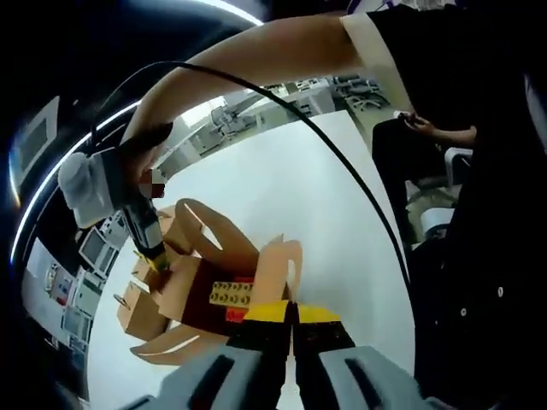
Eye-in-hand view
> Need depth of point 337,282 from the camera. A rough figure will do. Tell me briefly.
About 22 cm.
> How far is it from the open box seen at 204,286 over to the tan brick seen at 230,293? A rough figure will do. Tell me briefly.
I get 4 cm.
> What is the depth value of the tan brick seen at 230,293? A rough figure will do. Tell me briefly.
It's roughly 20 cm from the lens.
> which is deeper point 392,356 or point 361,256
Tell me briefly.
The more distant is point 361,256.
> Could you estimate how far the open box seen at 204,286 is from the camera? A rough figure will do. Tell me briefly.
About 21 cm from the camera.
